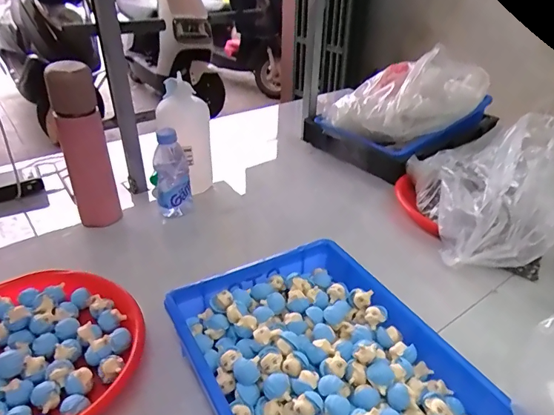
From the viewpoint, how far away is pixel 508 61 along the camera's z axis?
178.3 cm

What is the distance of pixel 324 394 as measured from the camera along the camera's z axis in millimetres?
420

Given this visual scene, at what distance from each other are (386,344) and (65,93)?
533 mm

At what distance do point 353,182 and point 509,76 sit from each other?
1.354 meters

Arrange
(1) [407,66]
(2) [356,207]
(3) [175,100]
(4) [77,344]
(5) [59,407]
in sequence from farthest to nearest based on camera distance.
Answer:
(1) [407,66]
(2) [356,207]
(3) [175,100]
(4) [77,344]
(5) [59,407]

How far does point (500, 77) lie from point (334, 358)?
178.3cm

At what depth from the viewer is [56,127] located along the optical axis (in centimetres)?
64.2

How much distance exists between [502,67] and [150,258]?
165.2cm

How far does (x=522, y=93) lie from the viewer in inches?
70.39

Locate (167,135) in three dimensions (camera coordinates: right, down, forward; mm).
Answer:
(-170, -112, 662)

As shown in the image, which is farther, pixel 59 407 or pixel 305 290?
pixel 305 290

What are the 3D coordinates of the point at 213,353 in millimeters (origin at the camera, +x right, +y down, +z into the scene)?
(-71, 164, 480)

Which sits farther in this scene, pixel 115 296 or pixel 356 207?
pixel 356 207

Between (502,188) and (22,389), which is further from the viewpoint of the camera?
(502,188)

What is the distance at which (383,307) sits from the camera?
0.511 m

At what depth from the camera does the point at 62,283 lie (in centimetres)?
55.7

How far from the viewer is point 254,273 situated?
0.553 metres

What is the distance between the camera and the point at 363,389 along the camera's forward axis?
0.432 m

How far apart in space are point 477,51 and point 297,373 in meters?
1.811

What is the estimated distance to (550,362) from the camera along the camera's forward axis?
0.327m

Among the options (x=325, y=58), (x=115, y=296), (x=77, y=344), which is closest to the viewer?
(x=77, y=344)

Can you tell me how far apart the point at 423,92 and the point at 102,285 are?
2.240 feet

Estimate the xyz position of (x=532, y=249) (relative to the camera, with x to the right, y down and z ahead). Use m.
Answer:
(0.348, 0.057, 0.579)
